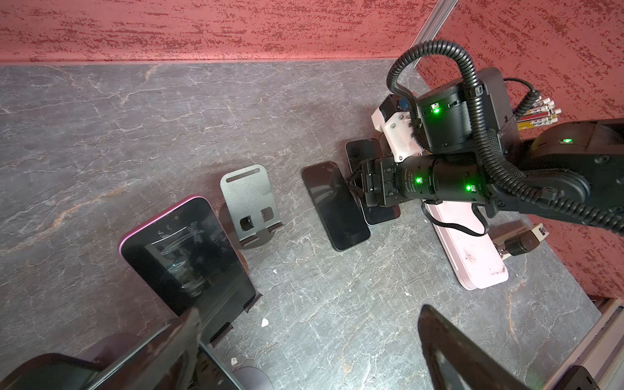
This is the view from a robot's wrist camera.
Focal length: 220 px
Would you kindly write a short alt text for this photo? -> A black robot arm with green lights reaches toward dark phone-like devices on a tabletop.
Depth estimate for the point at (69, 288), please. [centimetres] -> 24.6 cm
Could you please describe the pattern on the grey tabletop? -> Marble-like veining
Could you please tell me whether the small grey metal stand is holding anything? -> No, the small grey metal stand is empty.
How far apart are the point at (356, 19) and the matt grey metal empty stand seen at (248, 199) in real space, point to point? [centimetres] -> 52.4 cm
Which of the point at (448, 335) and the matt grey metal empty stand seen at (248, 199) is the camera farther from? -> the matt grey metal empty stand seen at (248, 199)
